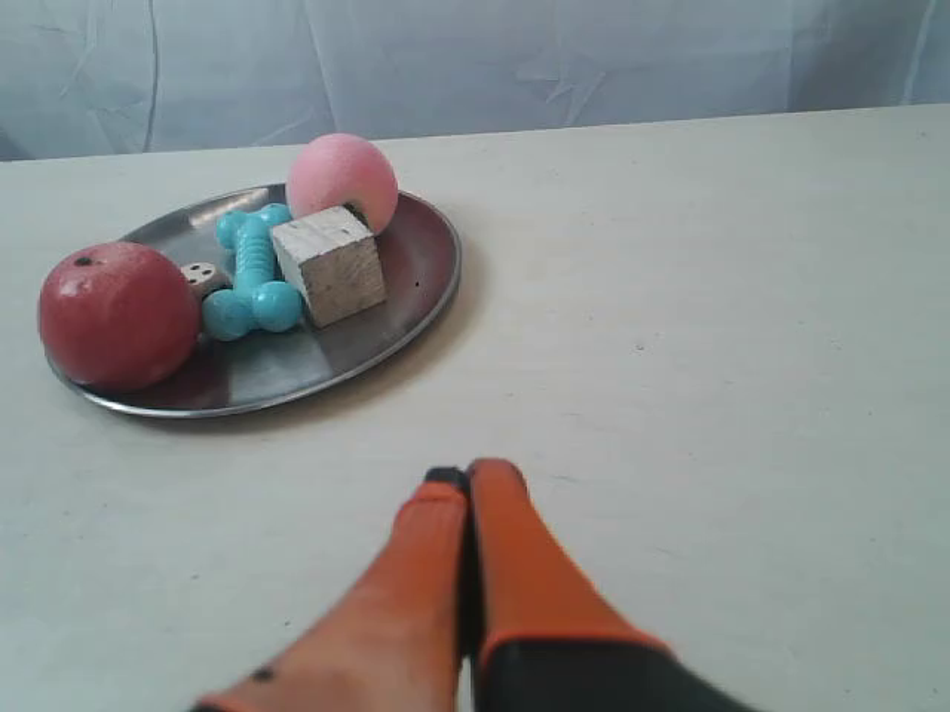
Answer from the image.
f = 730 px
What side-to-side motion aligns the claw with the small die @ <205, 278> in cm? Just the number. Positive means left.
15.9
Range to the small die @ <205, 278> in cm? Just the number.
44.8
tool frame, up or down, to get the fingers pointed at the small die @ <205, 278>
down
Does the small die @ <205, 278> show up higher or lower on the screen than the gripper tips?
higher
